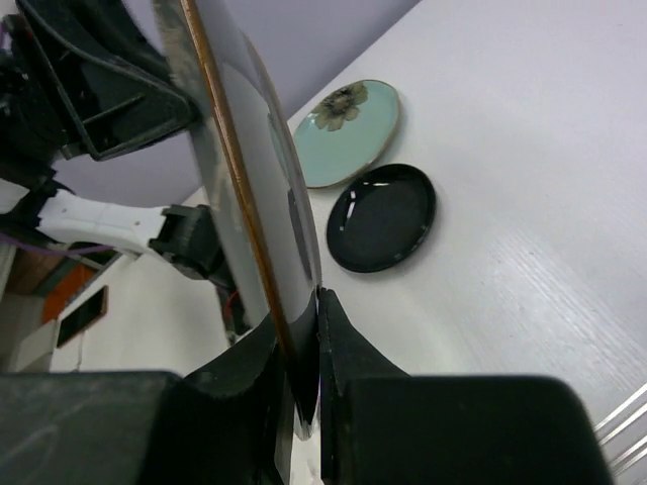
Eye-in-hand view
the small black plate @ 380,219 breadth ... 14.7 cm.
